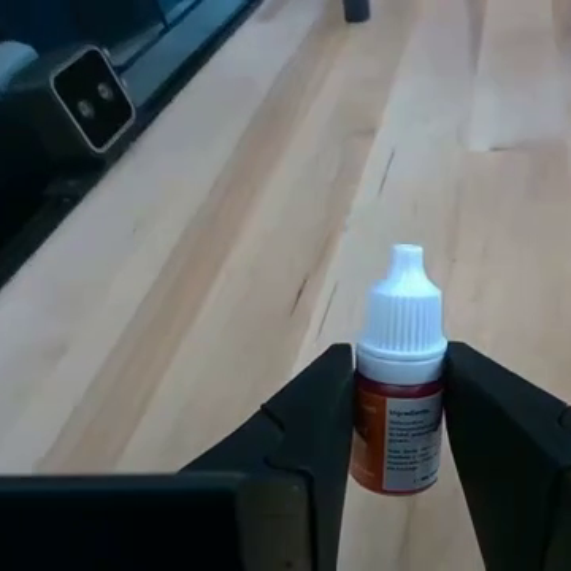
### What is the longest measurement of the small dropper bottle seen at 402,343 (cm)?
I'd say 4.8 cm.

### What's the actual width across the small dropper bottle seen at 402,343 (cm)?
roughly 1.6 cm

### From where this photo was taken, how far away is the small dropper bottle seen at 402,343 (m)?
Looks like 0.095 m.

